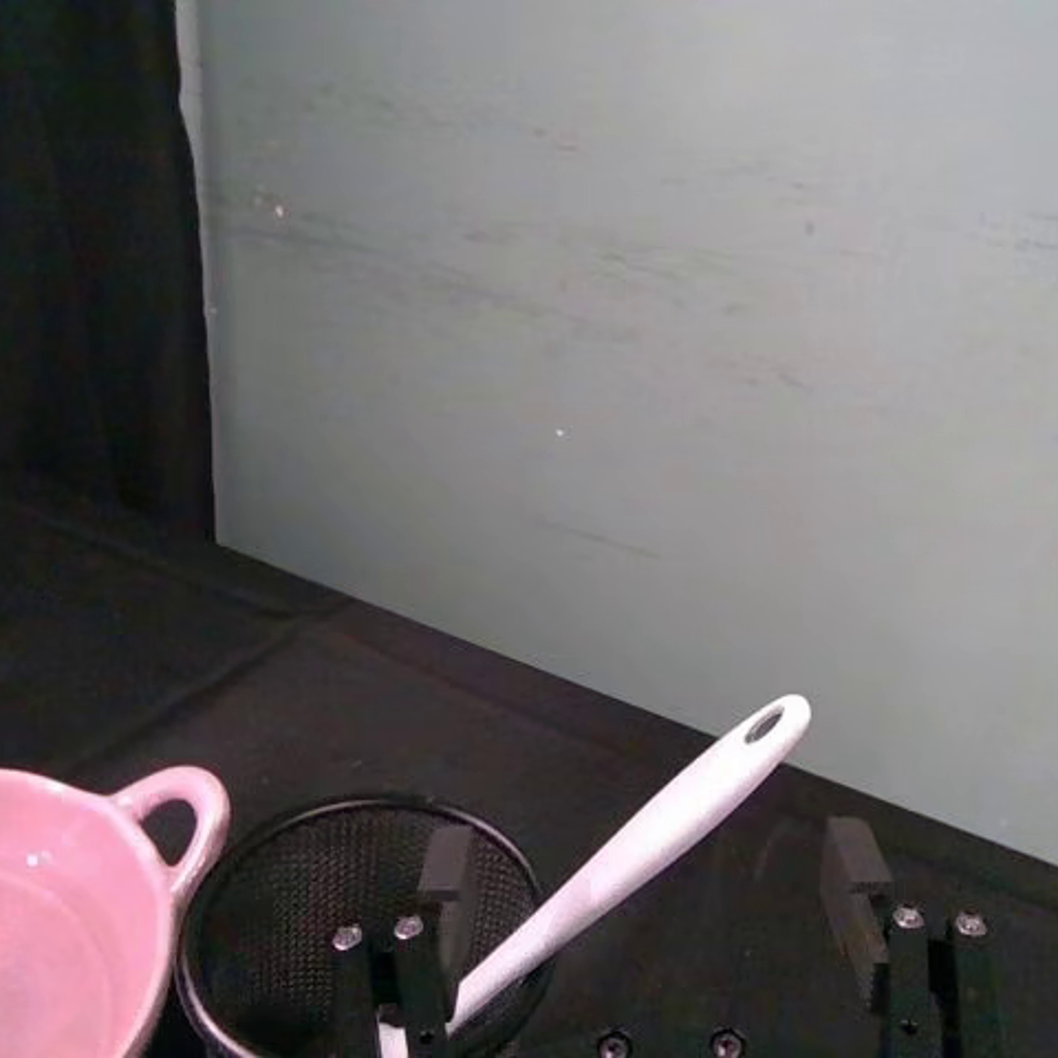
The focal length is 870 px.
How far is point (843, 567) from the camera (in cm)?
73.1
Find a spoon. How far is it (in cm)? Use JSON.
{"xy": [646, 840], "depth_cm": 19.1}
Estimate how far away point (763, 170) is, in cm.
65.6
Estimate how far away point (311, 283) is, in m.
0.85
